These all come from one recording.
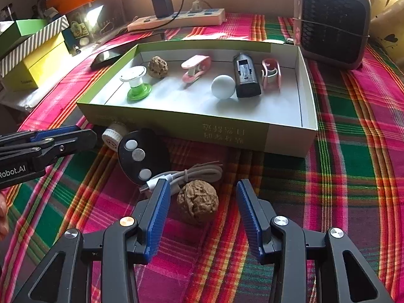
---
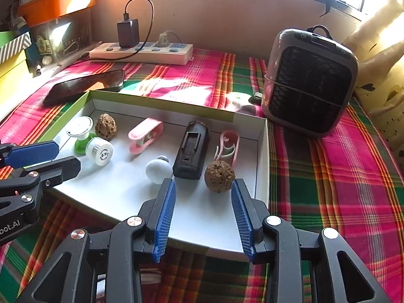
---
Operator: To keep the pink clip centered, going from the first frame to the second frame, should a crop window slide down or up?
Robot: down
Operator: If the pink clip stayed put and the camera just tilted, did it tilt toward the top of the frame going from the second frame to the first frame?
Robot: no
